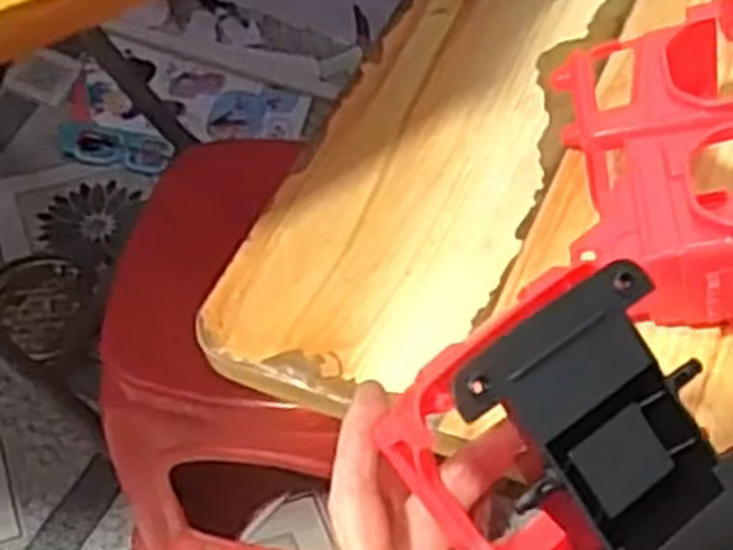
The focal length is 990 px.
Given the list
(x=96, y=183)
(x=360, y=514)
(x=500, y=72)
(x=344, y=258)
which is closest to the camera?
(x=360, y=514)

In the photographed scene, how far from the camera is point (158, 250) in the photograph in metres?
0.791

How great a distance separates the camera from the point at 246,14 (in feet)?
4.691

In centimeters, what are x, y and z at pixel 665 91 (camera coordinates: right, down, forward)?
(14.1, -8.7, 46.0)

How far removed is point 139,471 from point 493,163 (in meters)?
0.445

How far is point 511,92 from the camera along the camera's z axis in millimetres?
573

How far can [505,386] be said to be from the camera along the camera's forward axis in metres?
0.272

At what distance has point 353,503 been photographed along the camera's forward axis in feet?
1.099

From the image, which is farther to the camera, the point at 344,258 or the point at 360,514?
the point at 344,258

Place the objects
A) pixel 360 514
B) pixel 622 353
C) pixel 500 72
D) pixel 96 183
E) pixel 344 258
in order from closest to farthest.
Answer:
pixel 622 353, pixel 360 514, pixel 344 258, pixel 500 72, pixel 96 183

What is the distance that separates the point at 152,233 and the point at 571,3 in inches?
14.57

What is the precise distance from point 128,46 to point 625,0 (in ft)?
3.123

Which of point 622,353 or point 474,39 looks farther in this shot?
point 474,39

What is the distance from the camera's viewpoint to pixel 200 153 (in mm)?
864

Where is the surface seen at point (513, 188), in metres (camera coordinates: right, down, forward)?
(0.079, -0.046, 0.526)

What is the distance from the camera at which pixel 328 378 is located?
47.2 cm

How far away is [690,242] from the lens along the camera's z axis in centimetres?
41.4

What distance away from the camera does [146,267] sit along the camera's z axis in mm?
784

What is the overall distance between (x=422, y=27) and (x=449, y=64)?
34 millimetres

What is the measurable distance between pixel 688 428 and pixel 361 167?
0.298 m

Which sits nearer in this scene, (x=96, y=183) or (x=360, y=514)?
(x=360, y=514)

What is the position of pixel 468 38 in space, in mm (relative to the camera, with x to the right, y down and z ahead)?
(62, -142, 601)

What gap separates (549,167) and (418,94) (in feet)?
0.304
